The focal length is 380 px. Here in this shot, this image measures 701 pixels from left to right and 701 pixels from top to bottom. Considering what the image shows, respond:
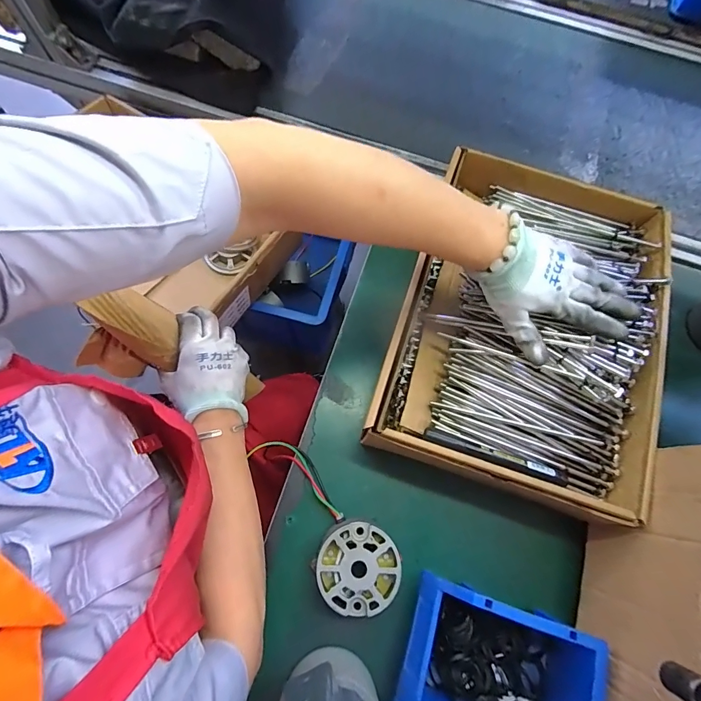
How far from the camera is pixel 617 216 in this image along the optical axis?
0.471m

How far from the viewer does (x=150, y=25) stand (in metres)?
0.547

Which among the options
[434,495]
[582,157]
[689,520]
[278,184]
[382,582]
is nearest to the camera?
[278,184]

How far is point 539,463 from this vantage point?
1.216ft

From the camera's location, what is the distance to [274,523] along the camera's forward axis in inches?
16.12

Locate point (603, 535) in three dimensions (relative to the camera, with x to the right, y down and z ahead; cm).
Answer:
(25.8, 18.9, 38.6)

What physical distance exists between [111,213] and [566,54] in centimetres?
83.9

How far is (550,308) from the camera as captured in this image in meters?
0.360

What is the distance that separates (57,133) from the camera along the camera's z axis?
17.2cm

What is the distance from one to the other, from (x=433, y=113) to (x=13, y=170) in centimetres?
60.7

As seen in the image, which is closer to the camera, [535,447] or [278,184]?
[278,184]

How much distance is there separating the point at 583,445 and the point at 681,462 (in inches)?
2.97

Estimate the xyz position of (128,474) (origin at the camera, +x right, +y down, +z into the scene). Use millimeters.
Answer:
(-146, 82, 249)

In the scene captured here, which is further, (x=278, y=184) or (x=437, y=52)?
(x=437, y=52)

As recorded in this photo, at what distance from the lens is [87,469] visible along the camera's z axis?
21.7cm

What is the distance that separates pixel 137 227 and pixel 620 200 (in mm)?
525

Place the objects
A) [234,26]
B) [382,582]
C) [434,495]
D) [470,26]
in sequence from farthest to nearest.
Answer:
[470,26] > [234,26] > [434,495] > [382,582]

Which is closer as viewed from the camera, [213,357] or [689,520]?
[689,520]

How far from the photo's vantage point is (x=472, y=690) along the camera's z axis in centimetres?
35.1

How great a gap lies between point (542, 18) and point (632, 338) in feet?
2.241

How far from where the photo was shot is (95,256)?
0.602 feet

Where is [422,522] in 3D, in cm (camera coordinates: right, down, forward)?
(7.9, 18.8, 41.4)

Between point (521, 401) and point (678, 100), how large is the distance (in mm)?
678
